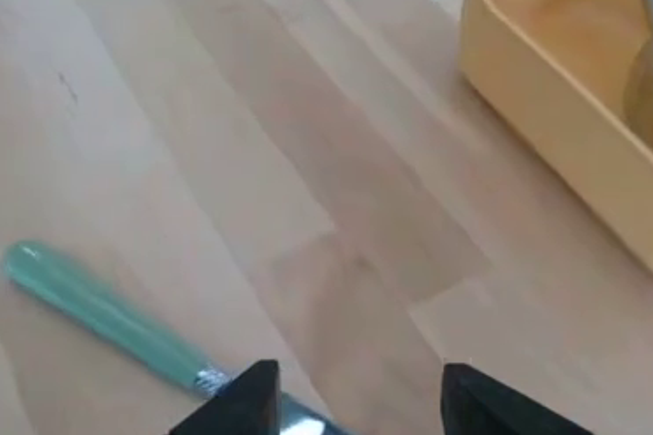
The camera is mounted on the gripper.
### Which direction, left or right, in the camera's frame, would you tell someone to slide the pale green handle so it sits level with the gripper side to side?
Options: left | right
right

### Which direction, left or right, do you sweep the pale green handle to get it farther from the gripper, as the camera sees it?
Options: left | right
left

